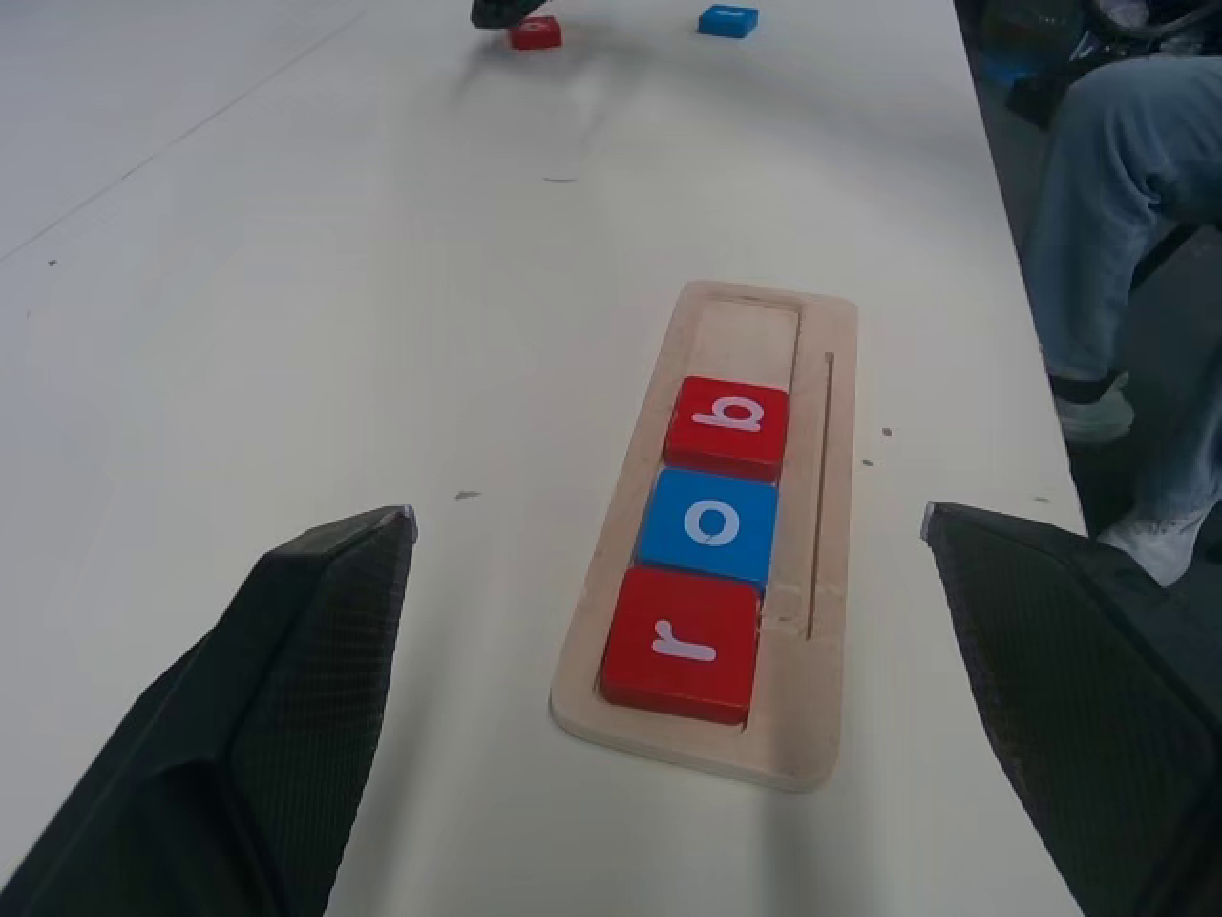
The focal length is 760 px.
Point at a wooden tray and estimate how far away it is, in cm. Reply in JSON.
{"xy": [757, 335], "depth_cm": 25.5}
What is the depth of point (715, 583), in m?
0.175
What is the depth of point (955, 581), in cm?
9.6
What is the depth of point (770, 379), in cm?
23.9
